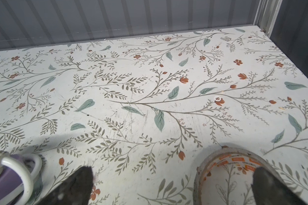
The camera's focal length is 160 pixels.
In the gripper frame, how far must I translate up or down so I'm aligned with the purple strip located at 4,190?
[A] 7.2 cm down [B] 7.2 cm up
[A] 7.2 cm down
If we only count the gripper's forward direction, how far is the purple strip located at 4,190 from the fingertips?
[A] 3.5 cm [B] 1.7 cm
[A] 3.5 cm
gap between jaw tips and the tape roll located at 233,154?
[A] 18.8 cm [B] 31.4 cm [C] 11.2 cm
[C] 11.2 cm
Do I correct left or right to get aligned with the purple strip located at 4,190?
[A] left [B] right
[A] left
